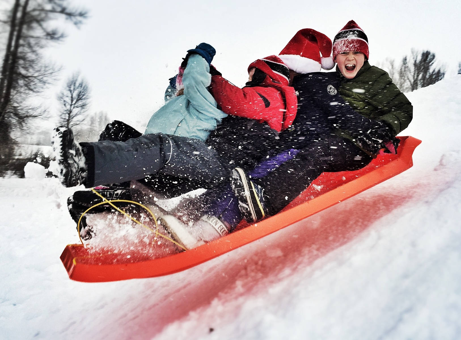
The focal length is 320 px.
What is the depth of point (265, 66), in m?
1.25
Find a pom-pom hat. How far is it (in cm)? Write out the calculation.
Pixel: (308, 52)
Edge pixels: (278, 55), (331, 50)
Size in pixels = √((331 - 278)² + (55 - 50)²) = 53 px
Real size ≈ 23.0 cm
Depth = focal length × real size / size in pixels = 320 × 23.0 / 53 = 138.9 cm
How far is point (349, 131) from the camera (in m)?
1.32
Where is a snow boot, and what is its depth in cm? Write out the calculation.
Pixel: (93, 199)
Edge pixels: (71, 217), (129, 187)
Size in pixels = √((129 - 71)² + (217 - 187)²) = 65 px
Real size ≈ 22.7 cm
Depth = focal length × real size / size in pixels = 320 × 22.7 / 65 = 111.8 cm
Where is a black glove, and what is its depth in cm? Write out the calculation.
Pixel: (373, 137)
Edge pixels: (357, 144), (389, 131)
Size in pixels = √((389 - 357)² + (144 - 131)²) = 35 px
Real size ≈ 13.5 cm
Depth = focal length × real size / size in pixels = 320 × 13.5 / 35 = 123.4 cm
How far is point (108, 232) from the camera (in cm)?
112.0
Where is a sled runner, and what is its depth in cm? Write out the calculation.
Pixel: (243, 236)
Edge pixels: (77, 280), (411, 164)
Size in pixels = √((411 - 77)² + (280 - 164)²) = 354 px
Real size ≈ 118.9 cm
Depth = focal length × real size / size in pixels = 320 × 118.9 / 354 = 107.5 cm
